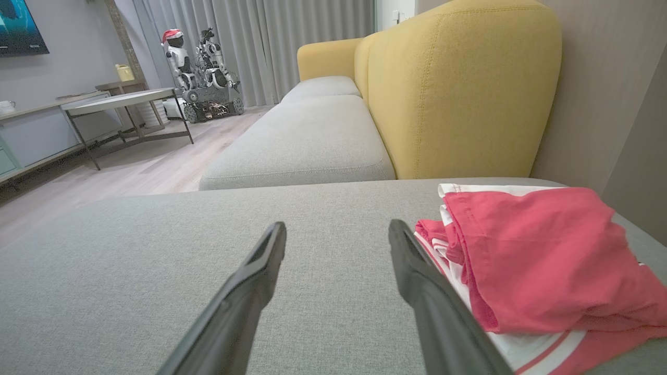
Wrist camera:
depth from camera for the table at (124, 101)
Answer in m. It's roughly 1.801 metres from the lens.
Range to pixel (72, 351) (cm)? I'd estimate 24.8 centimetres.
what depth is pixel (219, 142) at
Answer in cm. Around 223.8 centimetres.
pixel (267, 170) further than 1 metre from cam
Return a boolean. False
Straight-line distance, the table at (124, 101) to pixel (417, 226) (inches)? Somewhere around 91.4 inches.
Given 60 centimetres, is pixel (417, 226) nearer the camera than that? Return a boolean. True
